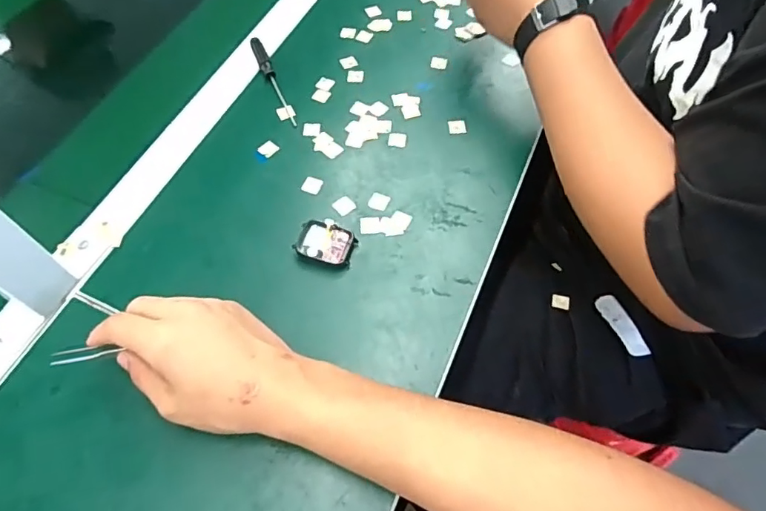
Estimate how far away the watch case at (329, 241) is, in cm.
42.8
